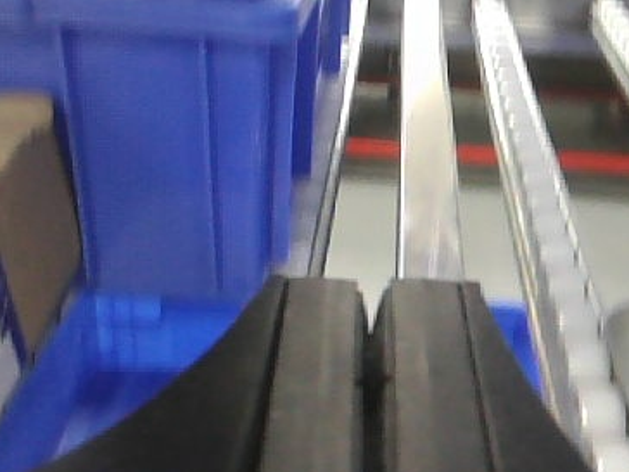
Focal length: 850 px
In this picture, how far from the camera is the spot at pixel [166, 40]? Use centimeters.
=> roughly 37.4 cm
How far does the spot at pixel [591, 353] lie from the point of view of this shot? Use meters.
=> roughly 0.448 m
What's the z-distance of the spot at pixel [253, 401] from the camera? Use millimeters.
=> roughly 88 mm
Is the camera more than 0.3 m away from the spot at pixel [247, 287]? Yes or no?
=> yes
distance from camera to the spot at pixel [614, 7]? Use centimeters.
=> roughly 108.2 cm
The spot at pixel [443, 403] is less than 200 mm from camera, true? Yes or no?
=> yes
